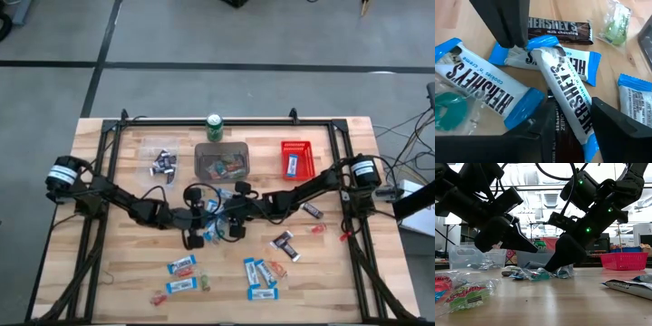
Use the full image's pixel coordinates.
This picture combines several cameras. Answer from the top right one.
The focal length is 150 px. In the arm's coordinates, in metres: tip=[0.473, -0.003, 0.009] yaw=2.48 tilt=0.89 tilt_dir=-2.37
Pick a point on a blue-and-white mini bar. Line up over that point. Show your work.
Blue-and-white mini bar: at (569, 106)
Where the gripper would land: (576, 105)
Error right in the image ≈ -0.007 m
Error up in the image ≈ -0.004 m
Image right, in the arm's axes = (cos(yaw), sin(yaw)) = (cos(2.48), sin(2.48)) = (-0.789, 0.614)
Image up, in the arm's axes = (-sin(yaw), cos(yaw)) = (-0.614, -0.789)
Move = error right * image right + error up * image up = -0.007 * (-0.789, 0.614) + (-0.004) * (-0.614, -0.789) = (0.008, -0.001) m
New position = tip + move = (0.473, -0.003) + (0.008, -0.001) = (0.481, -0.004) m
Distance to move = sqrt(0.008^2 + (-0.001)^2) = 0.008 m
Lined up to begin with (within 0.02 m)? 0.008 < 0.02, so yes
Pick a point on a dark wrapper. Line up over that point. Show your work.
Dark wrapper: at (559, 124)
Where the gripper would land: (576, 105)
Error right in the image ≈ -0.012 m
Error up in the image ≈ -0.014 m
Image right, in the arm's axes = (cos(yaw), sin(yaw)) = (cos(2.48), sin(2.48)) = (-0.789, 0.614)
Image up, in the arm's axes = (-sin(yaw), cos(yaw)) = (-0.614, -0.789)
Move = error right * image right + error up * image up = -0.012 * (-0.789, 0.614) + (-0.014) * (-0.614, -0.789) = (0.018, 0.004) m
New position = tip + move = (0.473, -0.003) + (0.018, 0.004) = (0.491, 0.001) m
Distance to move = sqrt(0.018^2 + 0.004^2) = 0.018 m
Lined up to begin with (within 0.02 m)? 0.018 < 0.02, so yes
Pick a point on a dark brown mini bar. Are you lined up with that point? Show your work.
Dark brown mini bar: at (559, 30)
Where the gripper would land: (576, 105)
Error right in the image ≈ -0.014 m
Error up in the image ≈ 0.074 m
Image right, in the arm's axes = (cos(yaw), sin(yaw)) = (cos(2.48), sin(2.48)) = (-0.789, 0.614)
Image up, in the arm's axes = (-sin(yaw), cos(yaw)) = (-0.614, -0.789)
Move = error right * image right + error up * image up = -0.014 * (-0.789, 0.614) + 0.074 * (-0.614, -0.789) = (-0.034, -0.067) m
New position = tip + move = (0.473, -0.003) + (-0.034, -0.067) = (0.439, -0.070) m
Distance to move = sqrt((-0.034)^2 + (-0.067)^2) = 0.075 m
Lined up (within 0.02 m)? 0.075 >= 0.02, so no
